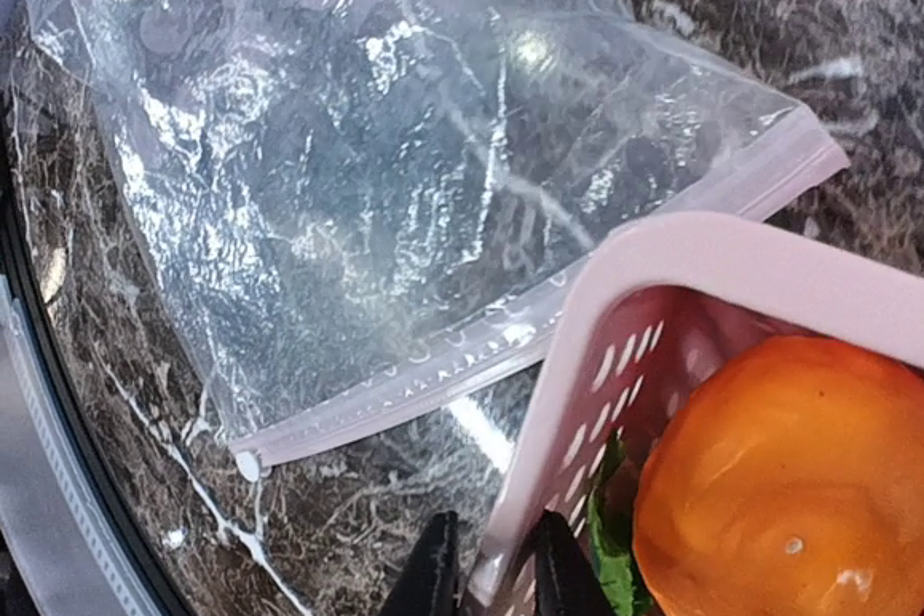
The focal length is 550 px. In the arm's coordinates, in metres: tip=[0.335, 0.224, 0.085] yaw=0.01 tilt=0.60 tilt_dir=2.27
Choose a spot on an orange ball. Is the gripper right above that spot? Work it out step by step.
Orange ball: pixel (798, 497)
Where the gripper would land: (498, 535)
Gap right in the image ≈ 0.053 m
Gap up in the image ≈ 0.011 m
Image right, in the arm's axes = (cos(yaw), sin(yaw)) = (cos(0.01), sin(0.01)) = (1.000, 0.010)
Image up, in the arm's axes = (-sin(yaw), cos(yaw)) = (-0.010, 1.000)
Move = gap right * image right + gap up * image up = 0.053 * (1.000, 0.010) + 0.011 * (-0.010, 1.000) = (0.053, 0.012) m
Target = tip + move = (0.335, 0.224) + (0.053, 0.012) = (0.388, 0.236) m
Length of the move = sqrt(0.053^2 + 0.012^2) = 0.054 m
Lined up (within 0.02 m)? 0.054 >= 0.02, so no
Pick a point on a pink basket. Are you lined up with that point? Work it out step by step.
Pink basket: pixel (798, 273)
Where the gripper would land: (498, 535)
Gap right in the image ≈ 0.048 m
Gap up in the image ≈ 0.051 m
Image right, in the arm's axes = (cos(yaw), sin(yaw)) = (cos(0.01), sin(0.01)) = (1.000, 0.010)
Image up, in the arm's axes = (-sin(yaw), cos(yaw)) = (-0.010, 1.000)
Move = gap right * image right + gap up * image up = 0.048 * (1.000, 0.010) + 0.051 * (-0.010, 1.000) = (0.047, 0.051) m
Target = tip + move = (0.335, 0.224) + (0.047, 0.051) = (0.382, 0.275) m
Length of the move = sqrt(0.047^2 + 0.051^2) = 0.069 m
Lined up (within 0.02 m)? 0.069 >= 0.02, so no
